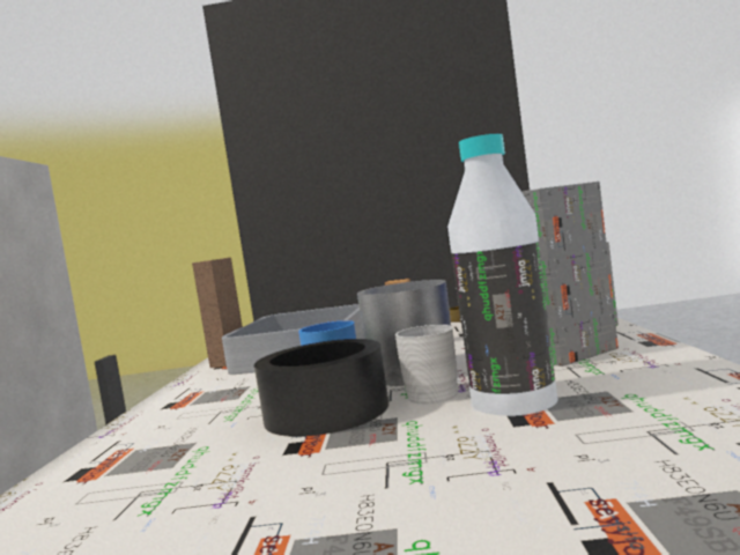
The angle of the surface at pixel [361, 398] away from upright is 0°.
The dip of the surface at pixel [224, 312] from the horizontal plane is 89°.
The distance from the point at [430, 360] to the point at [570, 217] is 17.9 centimetres.
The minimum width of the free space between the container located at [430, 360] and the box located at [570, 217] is 9.2 centimetres.
